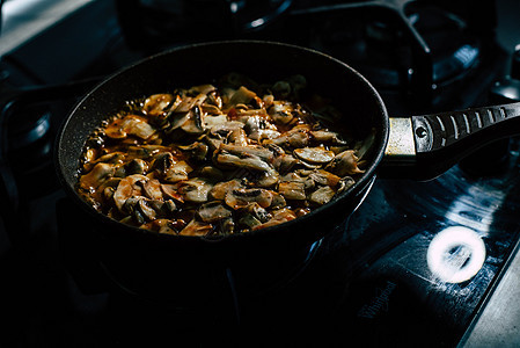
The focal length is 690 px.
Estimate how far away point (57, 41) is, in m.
0.803
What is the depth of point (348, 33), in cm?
74.5
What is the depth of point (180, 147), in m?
0.586
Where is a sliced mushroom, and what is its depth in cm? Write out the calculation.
Pixel: (241, 161)
Endpoints: (215, 158), (270, 166)
Apparent span = √((270 − 215)² + (166 − 158)²) = 56 px
True span ≈ 4.4 cm
Depth = focal length × true span ÷ apparent span = 690 × 4.4 ÷ 56 = 54.2 cm
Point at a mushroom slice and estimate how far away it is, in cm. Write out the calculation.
Pixel: (248, 151)
Endpoints: (220, 146), (272, 156)
Apparent span = √((272 − 220)² + (156 − 146)²) = 53 px
True span ≈ 4.2 cm
Depth = focal length × true span ÷ apparent span = 690 × 4.2 ÷ 53 = 54.7 cm
